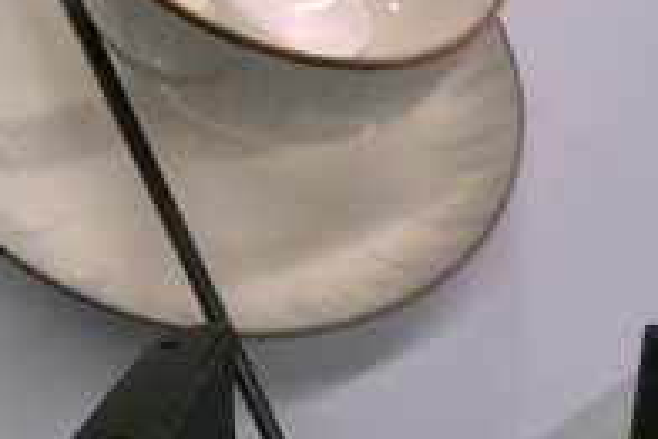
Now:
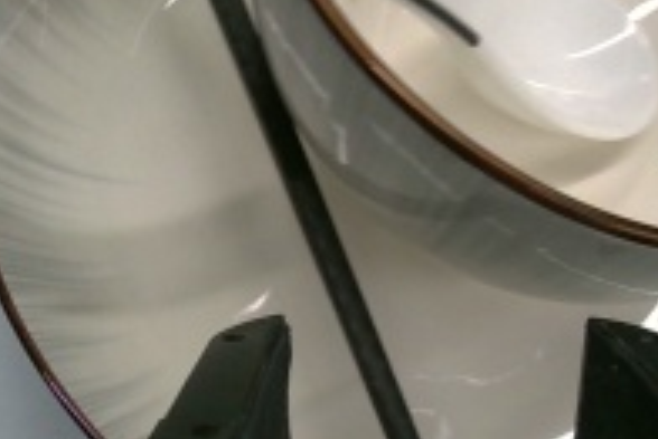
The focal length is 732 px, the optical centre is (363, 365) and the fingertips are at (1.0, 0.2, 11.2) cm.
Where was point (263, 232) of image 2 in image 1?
[92, 128]
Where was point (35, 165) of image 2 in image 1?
out of view
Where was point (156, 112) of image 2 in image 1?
[13, 48]
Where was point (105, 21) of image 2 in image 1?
out of view
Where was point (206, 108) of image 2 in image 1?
[50, 48]
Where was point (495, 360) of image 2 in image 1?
[267, 208]
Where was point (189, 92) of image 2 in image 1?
[37, 37]
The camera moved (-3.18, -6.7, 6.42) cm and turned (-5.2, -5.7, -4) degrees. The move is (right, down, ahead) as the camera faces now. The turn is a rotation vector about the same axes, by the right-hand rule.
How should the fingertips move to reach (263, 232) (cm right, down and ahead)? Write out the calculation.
Same point in image 1: (92, 128)
Lens distortion: small
Corrected for the turn = (92, 128) rotated by (5.2, 5.7, 4) degrees = (184, 45)
Disparity in y = 45 − 232 = -187 px
Pixels from centre = 45 − 365 = -320 px
Depth = (focal length × move down − pixels from centre × move ahead) ÷ disparity = (732 × (-6.7) − (-320) × 6.42) ÷ (-187) = (-4904.4 − (-2054.4)) ÷ (-187) = -2850 ÷ (-187) = 15.2 cm
Right of the camera = (x − centre x) × depth ÷ focal length = (263 − 363) × 15.2 ÷ 732 = -2.1 cm
Down from the camera = (y − centre y) × depth ÷ focal length = (232 − 365) × 15.2 ÷ 732 = -2.8 cm
From the fingertips = (right, down, depth) − fingertips = (-2.1, -2.8, 15.2) − (1.0, 0.2, 11.2) = (-3.1, -3.0, 4.0) cm
Would the fingertips close on that exact spot? no
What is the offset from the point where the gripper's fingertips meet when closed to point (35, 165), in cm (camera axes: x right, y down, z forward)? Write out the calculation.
Same point in image 1: out of view, so can't triangulate
Estimated depth ≈ 12.7 cm
Right of the camera = (x − centre x) × depth ÷ focal length = (35 − 363) × 12.7 ÷ 732 = -5.7 cm
Down from the camera = (y − centre y) × depth ÷ focal length = (165 − 365) × 12.7 ÷ 732 = -3.5 cm
From the fingertips = (right, down, depth) − fingertips = (-5.7, -3.5, 12.7) − (1.0, 0.2, 11.2) = (-6.7, -3.7, 1.5) cm
Would the fingertips close on that exact spot? no
